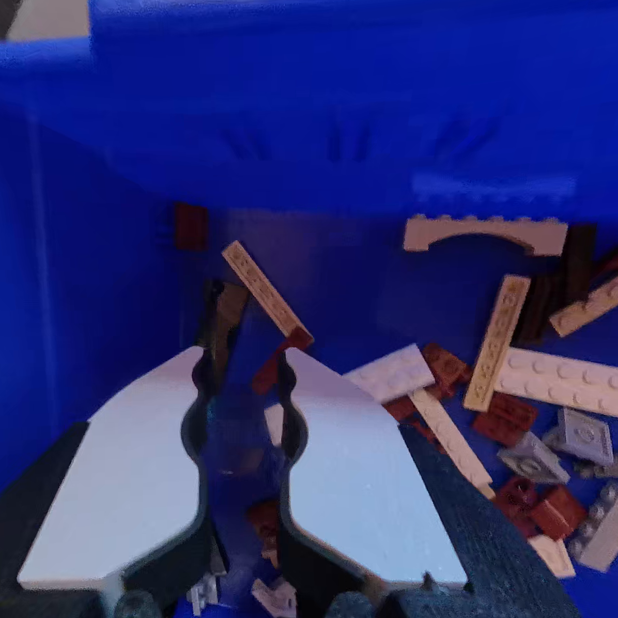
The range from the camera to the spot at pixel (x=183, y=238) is 6.0 inches.
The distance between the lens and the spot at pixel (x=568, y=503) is 6.3 inches.
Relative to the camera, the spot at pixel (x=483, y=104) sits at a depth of 3.4 inches.
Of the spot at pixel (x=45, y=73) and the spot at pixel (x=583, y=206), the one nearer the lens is the spot at pixel (x=45, y=73).
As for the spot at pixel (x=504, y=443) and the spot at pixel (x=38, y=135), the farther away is the spot at pixel (x=504, y=443).
